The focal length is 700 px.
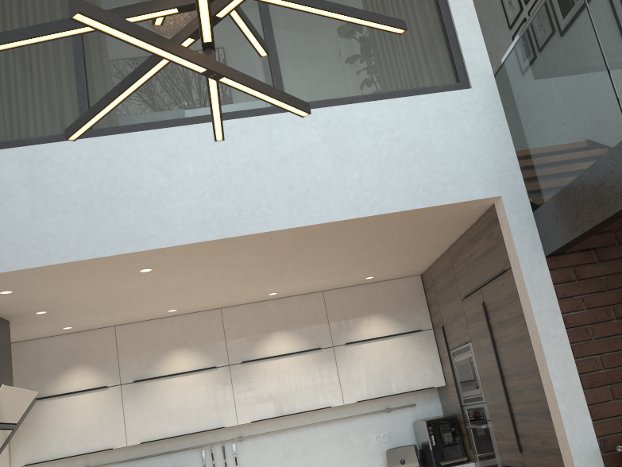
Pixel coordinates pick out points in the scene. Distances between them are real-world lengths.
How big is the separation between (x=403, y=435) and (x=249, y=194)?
303 centimetres

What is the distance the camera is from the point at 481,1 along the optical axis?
7201 mm

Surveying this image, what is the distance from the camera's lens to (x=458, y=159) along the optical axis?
4.11 meters

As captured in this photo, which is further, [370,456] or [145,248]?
[370,456]

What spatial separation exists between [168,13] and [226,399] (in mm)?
4669

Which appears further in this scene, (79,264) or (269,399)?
(269,399)

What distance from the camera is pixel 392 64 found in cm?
430

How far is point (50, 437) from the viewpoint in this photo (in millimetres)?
5485

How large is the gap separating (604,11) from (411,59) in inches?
55.3

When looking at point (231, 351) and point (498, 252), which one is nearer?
point (498, 252)

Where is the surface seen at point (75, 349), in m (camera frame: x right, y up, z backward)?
(-1.88, -0.92, -5.68)

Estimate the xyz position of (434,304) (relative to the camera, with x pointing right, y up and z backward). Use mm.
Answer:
(1019, -583, -5788)

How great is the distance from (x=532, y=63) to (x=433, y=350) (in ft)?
9.21

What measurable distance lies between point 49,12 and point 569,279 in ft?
11.2

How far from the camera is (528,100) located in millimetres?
3970

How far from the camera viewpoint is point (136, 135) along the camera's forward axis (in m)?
4.00

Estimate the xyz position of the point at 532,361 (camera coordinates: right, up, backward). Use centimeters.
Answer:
(126, -73, -400)

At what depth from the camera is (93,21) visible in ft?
3.52

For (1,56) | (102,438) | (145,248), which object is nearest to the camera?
(145,248)

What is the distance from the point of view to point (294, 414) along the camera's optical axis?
5683 mm

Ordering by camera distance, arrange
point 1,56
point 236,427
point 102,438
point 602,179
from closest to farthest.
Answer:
point 602,179
point 1,56
point 102,438
point 236,427

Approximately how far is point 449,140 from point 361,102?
57cm

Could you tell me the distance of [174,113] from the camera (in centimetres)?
410
